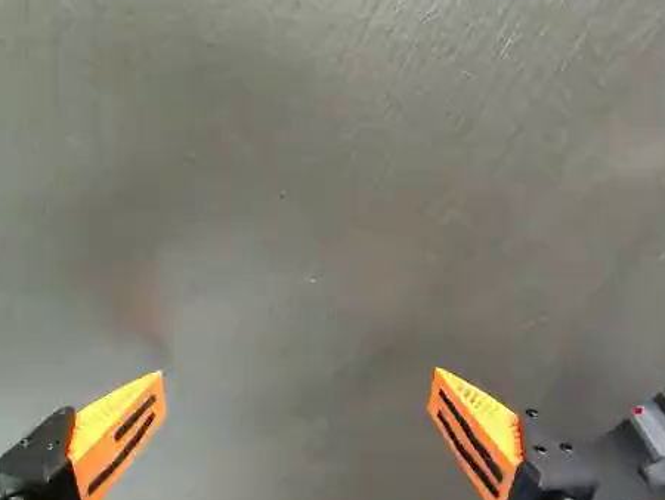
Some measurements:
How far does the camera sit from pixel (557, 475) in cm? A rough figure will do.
10

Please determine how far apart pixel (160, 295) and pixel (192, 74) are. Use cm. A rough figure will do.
9

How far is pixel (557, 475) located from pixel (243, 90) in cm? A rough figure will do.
16

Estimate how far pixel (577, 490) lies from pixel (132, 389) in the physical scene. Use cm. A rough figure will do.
17

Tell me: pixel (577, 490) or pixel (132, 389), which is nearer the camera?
pixel (577, 490)

